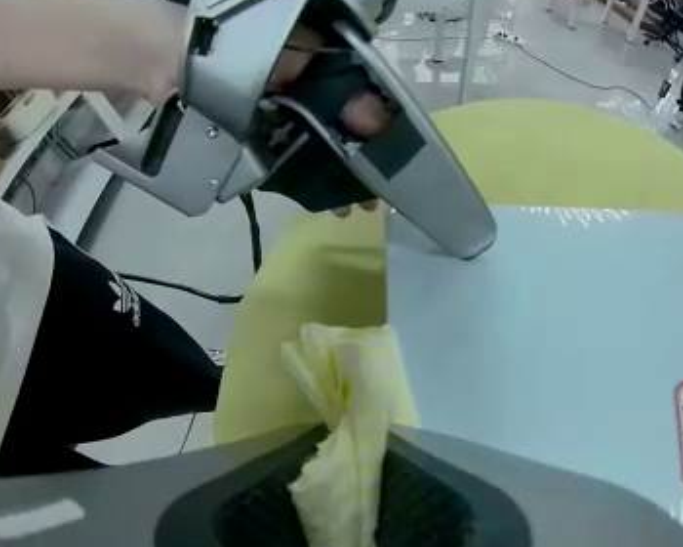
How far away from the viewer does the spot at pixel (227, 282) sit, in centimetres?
117.2 centimetres
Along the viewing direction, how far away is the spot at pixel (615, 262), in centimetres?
11.7 centimetres
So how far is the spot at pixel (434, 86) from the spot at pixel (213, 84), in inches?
70.4 inches
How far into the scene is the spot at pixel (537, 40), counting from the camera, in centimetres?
170.5 centimetres
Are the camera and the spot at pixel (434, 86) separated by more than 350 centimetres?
No
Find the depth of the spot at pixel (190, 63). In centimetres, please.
8.4 centimetres
